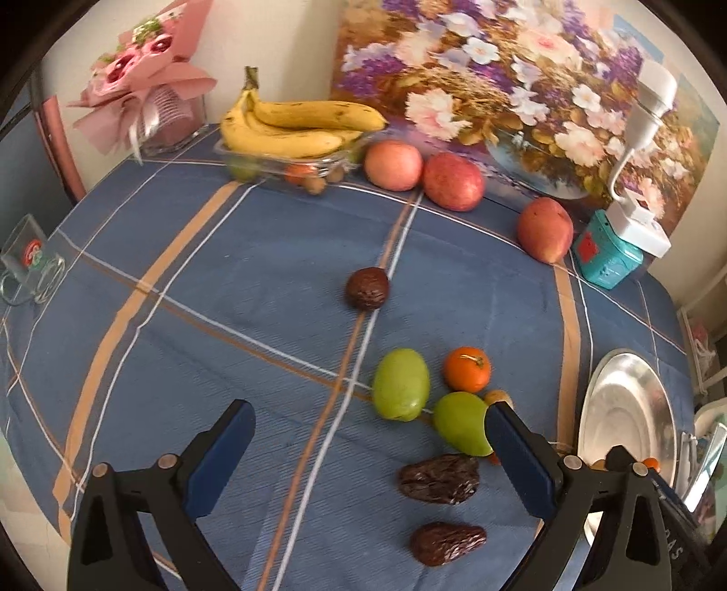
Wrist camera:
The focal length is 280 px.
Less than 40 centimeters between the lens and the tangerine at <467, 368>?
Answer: Yes
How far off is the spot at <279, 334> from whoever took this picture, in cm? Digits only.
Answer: 20.9
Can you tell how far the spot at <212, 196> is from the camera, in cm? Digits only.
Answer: 28.4
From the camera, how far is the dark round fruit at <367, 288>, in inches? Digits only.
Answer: 8.3
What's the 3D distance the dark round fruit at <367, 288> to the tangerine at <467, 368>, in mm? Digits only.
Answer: 94
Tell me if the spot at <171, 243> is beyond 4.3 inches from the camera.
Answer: Yes
